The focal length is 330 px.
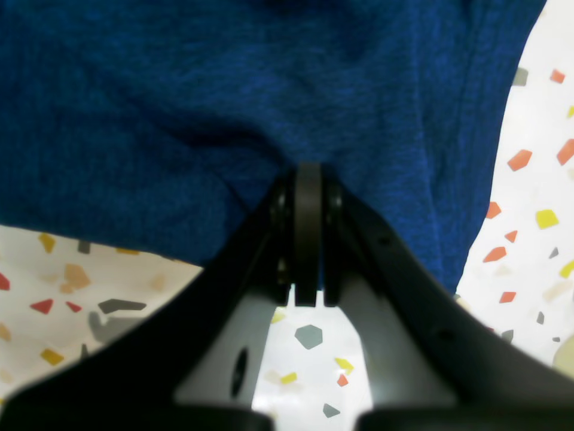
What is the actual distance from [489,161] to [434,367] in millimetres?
125

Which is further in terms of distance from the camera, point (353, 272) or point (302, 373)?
point (302, 373)

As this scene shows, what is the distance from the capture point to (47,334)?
0.160 m

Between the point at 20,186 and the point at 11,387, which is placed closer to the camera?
the point at 20,186

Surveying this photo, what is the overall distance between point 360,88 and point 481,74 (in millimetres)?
52

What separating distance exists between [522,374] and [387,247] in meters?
0.037

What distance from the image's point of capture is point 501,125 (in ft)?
0.453

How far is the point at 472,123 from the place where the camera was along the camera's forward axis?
0.444 feet

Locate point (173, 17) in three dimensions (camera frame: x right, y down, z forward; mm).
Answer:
(-40, -70, 119)

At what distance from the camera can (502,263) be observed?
0.517 feet

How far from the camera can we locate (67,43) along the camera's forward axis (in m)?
0.120

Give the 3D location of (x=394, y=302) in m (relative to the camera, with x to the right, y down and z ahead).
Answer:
(0.021, 0.017, 0.062)

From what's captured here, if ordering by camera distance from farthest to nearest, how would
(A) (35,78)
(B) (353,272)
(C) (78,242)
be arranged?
(C) (78,242), (A) (35,78), (B) (353,272)

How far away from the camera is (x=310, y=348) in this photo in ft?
0.549

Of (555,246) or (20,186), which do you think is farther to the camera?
(555,246)

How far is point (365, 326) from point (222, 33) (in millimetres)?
110

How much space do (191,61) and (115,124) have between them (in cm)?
3.8

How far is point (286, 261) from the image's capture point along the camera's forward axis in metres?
0.100

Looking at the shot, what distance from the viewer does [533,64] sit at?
0.131 metres

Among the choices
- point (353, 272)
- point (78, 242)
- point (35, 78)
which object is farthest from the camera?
point (78, 242)

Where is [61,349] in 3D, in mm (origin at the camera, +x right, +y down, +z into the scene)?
(-105, 63, 162)

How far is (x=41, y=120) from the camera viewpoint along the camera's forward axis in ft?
0.414

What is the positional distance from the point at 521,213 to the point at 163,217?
0.165 metres
